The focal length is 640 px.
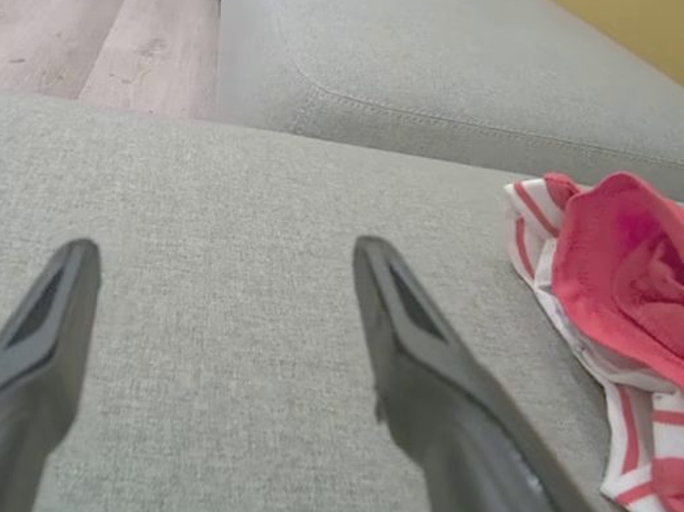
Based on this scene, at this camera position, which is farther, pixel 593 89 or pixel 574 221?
pixel 593 89

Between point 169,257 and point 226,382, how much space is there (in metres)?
0.062

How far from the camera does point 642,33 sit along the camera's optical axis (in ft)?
3.413

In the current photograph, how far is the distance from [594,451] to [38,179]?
232 mm

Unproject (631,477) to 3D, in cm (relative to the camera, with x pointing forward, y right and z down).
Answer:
(20.8, 8.3, 6.4)

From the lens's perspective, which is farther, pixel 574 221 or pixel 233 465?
pixel 574 221

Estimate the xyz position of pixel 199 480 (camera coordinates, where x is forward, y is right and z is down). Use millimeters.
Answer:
(169, -38, 59)

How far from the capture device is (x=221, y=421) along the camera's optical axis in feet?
0.610

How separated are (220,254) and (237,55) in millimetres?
647

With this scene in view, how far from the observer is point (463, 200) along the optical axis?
14.11 inches

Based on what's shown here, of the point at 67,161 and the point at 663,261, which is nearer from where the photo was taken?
the point at 663,261

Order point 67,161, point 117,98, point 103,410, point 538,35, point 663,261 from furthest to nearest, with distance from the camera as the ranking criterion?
point 117,98, point 538,35, point 67,161, point 663,261, point 103,410

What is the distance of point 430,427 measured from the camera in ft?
0.271

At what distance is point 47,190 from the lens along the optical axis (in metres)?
0.254

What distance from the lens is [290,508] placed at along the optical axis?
0.172 meters

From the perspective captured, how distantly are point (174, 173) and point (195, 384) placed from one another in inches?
5.35

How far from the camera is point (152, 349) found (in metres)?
0.199

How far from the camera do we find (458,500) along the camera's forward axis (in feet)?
0.248

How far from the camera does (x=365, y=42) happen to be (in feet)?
2.107

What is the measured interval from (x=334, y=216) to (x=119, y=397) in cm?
14.6

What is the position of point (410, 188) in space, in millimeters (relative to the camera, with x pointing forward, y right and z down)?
(355, 35, -37)

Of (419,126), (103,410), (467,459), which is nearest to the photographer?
(467,459)

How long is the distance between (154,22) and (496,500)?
66.81 inches
